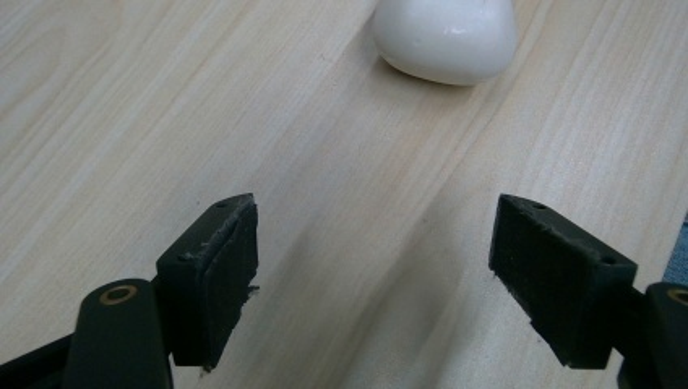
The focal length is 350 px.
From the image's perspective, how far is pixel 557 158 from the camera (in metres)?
0.136

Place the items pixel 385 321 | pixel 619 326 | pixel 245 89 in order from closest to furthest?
pixel 619 326, pixel 385 321, pixel 245 89

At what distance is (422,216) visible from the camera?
0.131m

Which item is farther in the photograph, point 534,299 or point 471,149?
point 471,149

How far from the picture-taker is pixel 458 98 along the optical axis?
14.2 cm

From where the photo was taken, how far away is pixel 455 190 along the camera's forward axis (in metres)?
0.133

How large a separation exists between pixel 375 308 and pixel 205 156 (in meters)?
0.086

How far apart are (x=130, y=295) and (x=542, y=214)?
88 mm

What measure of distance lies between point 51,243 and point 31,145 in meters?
0.042

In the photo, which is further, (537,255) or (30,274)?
(30,274)

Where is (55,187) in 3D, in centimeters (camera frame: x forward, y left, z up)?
(13.4, 11.0, 0.3)

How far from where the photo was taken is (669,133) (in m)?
0.138

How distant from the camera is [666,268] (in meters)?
0.127

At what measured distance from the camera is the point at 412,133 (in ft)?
0.454

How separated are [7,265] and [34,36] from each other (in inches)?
3.77

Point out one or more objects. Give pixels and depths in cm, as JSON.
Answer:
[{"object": "soap bar", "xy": [445, 36], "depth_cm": 11.7}]

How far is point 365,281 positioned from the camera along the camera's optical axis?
126 millimetres

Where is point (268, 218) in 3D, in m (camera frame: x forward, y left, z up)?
(0.131, 0.028, -0.009)
